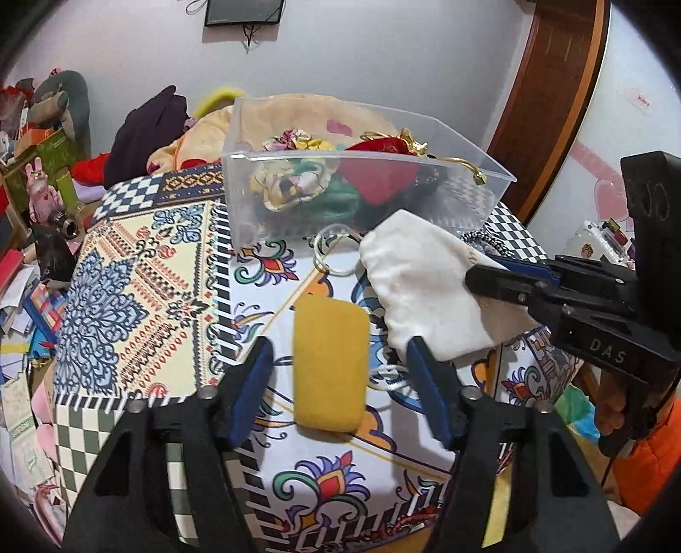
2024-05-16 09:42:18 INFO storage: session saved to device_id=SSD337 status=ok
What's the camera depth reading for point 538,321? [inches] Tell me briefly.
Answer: 4.0 inches.
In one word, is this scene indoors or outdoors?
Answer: Indoors
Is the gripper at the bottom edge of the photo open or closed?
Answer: It is open.
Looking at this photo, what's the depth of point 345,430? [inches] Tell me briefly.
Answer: Roughly 4.1 inches.
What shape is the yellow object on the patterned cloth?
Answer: It is a rectangle with rounded corners.
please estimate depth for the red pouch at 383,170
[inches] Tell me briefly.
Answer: Around 6.5 inches.
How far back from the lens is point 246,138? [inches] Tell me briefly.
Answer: Somewhere near 9.9 inches.
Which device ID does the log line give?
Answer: SSD337
